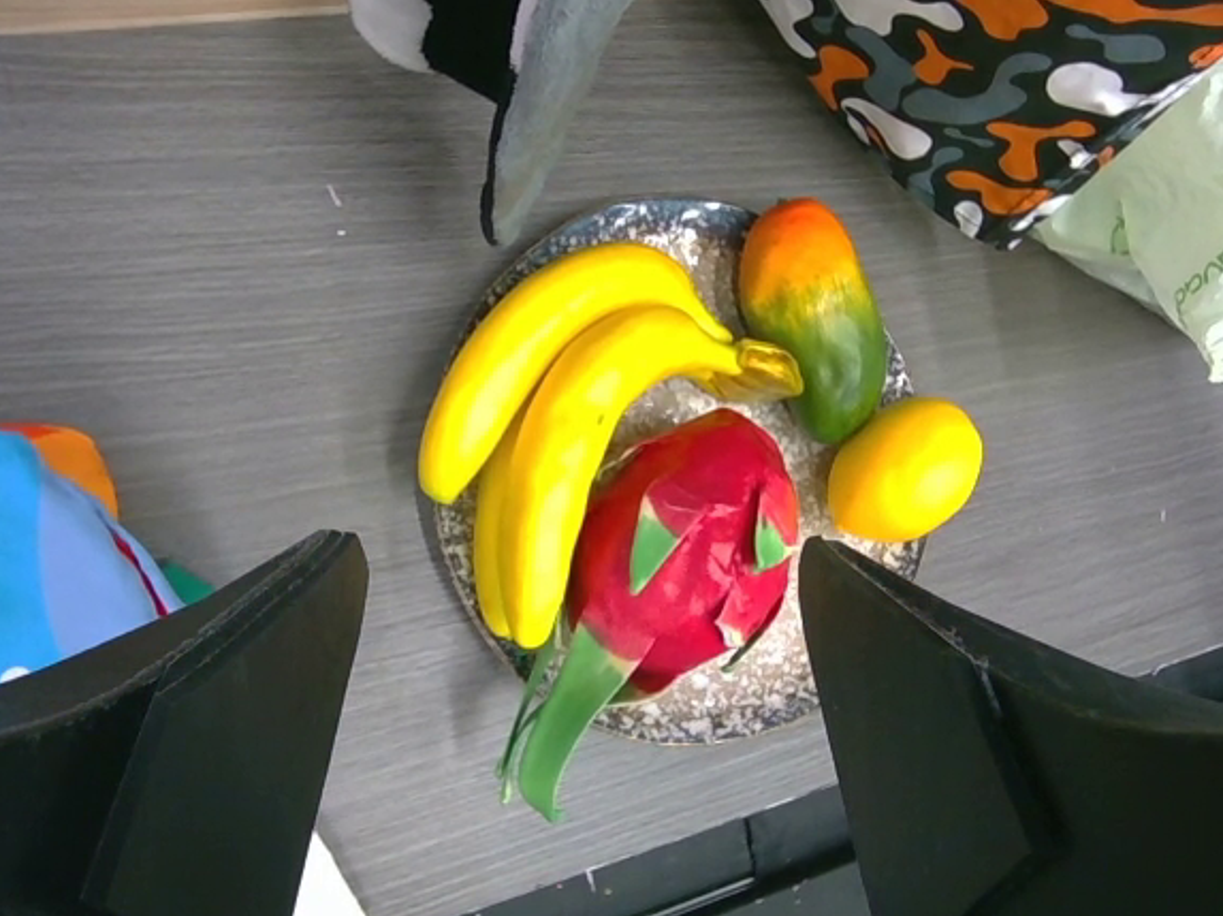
(1) After exchanging the two side halves of this picture, would the right half contain the part of the patterned cloth seen at column 995, row 58?
Solution: No
(2) Which image direction, left or right, takes a centred tool toward the yellow fruit seen at column 906, row 475?
Solution: Right
(3) Pulling the patterned cloth seen at column 995, row 58 to centre it in the picture: is the leading edge its left or right side?
Solution: Left
